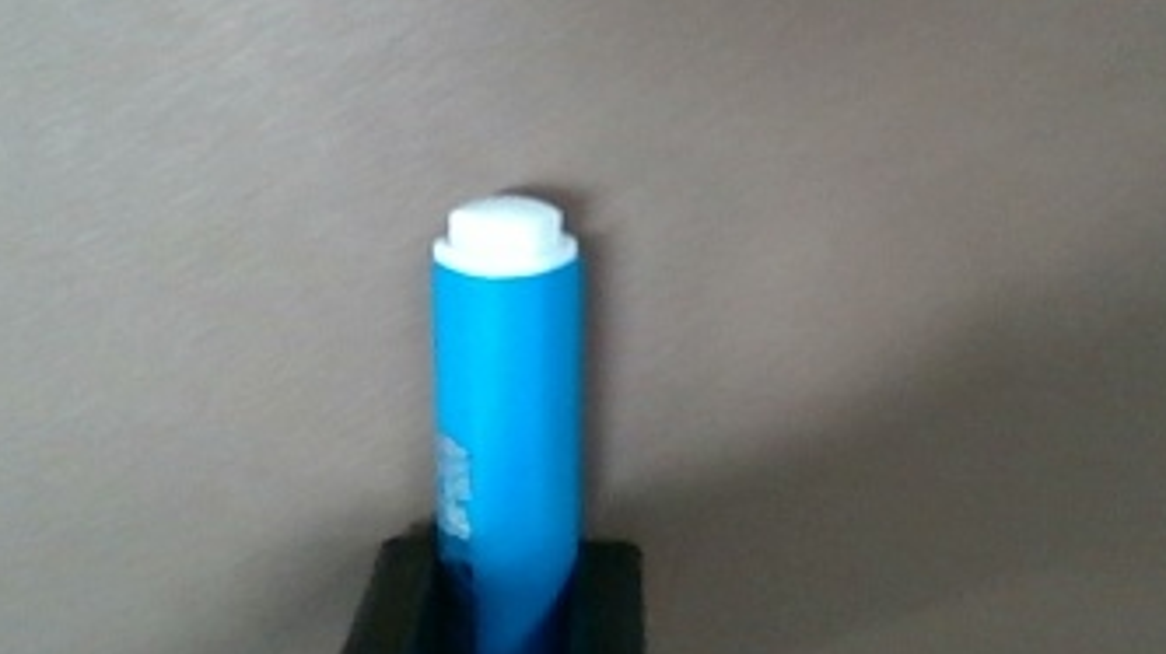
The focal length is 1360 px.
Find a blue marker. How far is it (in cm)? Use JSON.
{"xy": [509, 278], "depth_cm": 14.1}
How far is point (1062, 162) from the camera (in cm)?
14.5
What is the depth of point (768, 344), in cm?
15.2
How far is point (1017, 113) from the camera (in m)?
0.145
